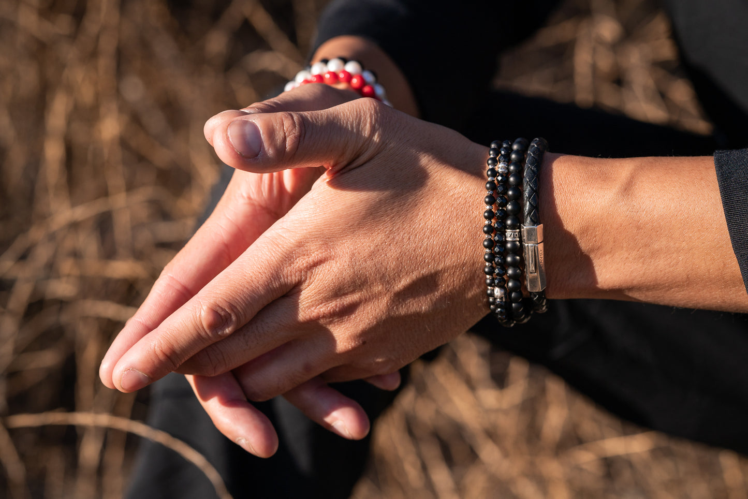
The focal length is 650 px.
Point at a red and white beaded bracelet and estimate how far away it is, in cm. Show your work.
Location: (341, 76)
Edges: (297, 72), (384, 87)
Apparent span = √((384 − 297)² + (87 − 72)²) = 88 px
Actual span ≈ 4.0 cm
Depth = focal length × actual span ÷ apparent span = 650 × 4.0 ÷ 88 = 29.5 cm
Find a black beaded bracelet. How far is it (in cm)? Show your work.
Location: (495, 233)
Edges: (494, 141), (499, 323)
Apparent span = √((499 − 494)² + (323 − 141)²) = 182 px
Actual span ≈ 6.7 cm
Depth = focal length × actual span ÷ apparent span = 650 × 6.7 ÷ 182 = 23.9 cm
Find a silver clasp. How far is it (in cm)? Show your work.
Location: (533, 257)
Edges: (532, 225), (536, 292)
Apparent span = √((536 − 532)² + (292 − 225)²) = 67 px
Actual span ≈ 2.4 cm
Depth = focal length × actual span ÷ apparent span = 650 × 2.4 ÷ 67 = 23.3 cm
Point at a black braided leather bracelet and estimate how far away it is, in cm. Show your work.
Location: (533, 228)
Edges: (533, 141), (534, 311)
Apparent span = √((534 − 533)² + (311 − 141)²) = 170 px
Actual span ≈ 6.2 cm
Depth = focal length × actual span ÷ apparent span = 650 × 6.2 ÷ 170 = 23.7 cm
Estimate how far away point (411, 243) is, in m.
0.250
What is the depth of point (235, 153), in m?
0.218
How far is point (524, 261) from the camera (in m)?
0.242
